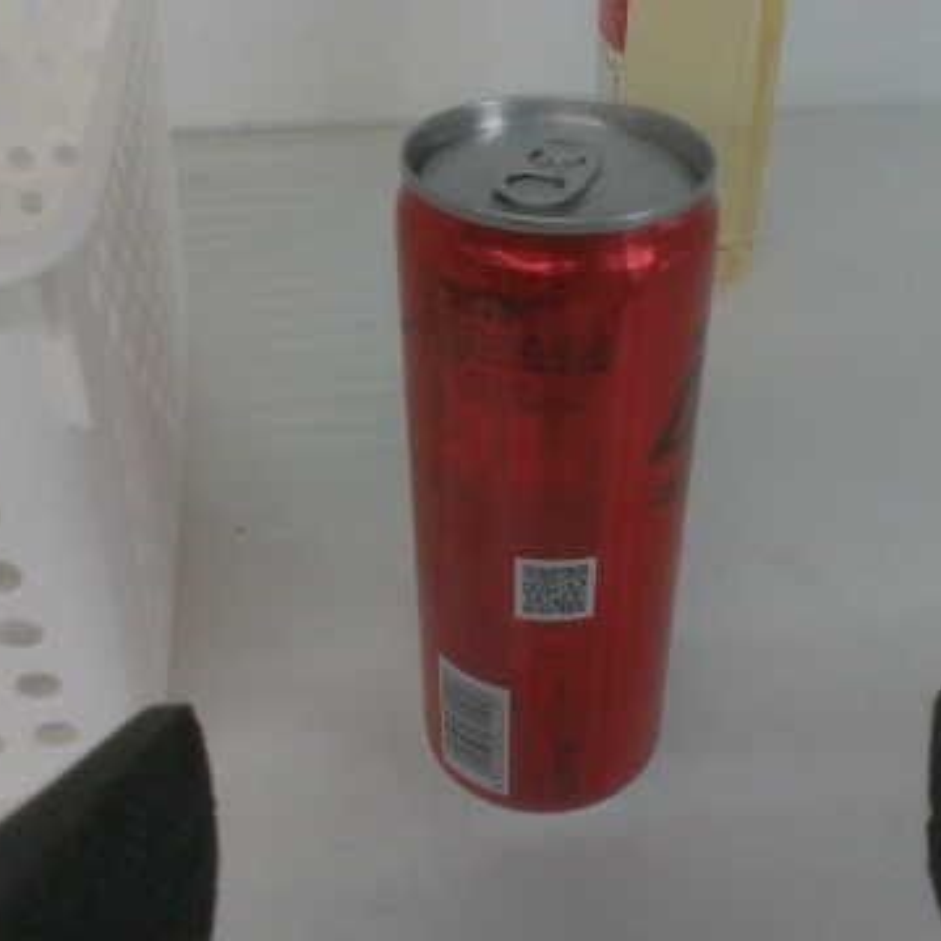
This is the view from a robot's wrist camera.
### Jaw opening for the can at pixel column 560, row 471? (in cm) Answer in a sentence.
The physical width of the can at pixel column 560, row 471 comes out to 5.1 cm.

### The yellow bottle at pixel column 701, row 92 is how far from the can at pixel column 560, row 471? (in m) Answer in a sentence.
The straight-line distance between the can at pixel column 560, row 471 and the yellow bottle at pixel column 701, row 92 is 0.263 m.

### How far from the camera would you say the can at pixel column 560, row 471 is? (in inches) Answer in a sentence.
The distance from the camera to the can at pixel column 560, row 471 is 7.9 in.

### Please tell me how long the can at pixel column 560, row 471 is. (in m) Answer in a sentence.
Along its longest axis, the can at pixel column 560, row 471 measures 0.149 m.

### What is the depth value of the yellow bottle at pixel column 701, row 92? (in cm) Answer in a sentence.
The estimated depth of the yellow bottle at pixel column 701, row 92 from the camera is 42.1 cm.

